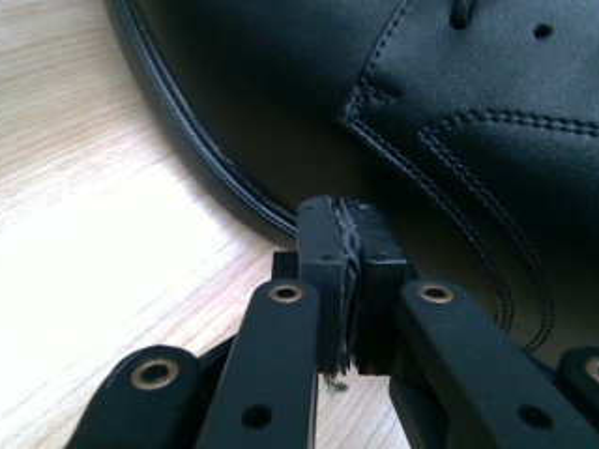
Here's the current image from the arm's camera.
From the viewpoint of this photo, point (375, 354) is 8.5 centimetres away.
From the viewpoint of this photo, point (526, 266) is 9.7 centimetres away.
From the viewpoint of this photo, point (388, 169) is 10.1 centimetres away.
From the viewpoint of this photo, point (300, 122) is 11.1 centimetres away.
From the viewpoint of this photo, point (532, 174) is 8.8 centimetres away.
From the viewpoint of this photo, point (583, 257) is 9.0 centimetres away.
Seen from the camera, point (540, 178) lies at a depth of 8.8 centimetres.
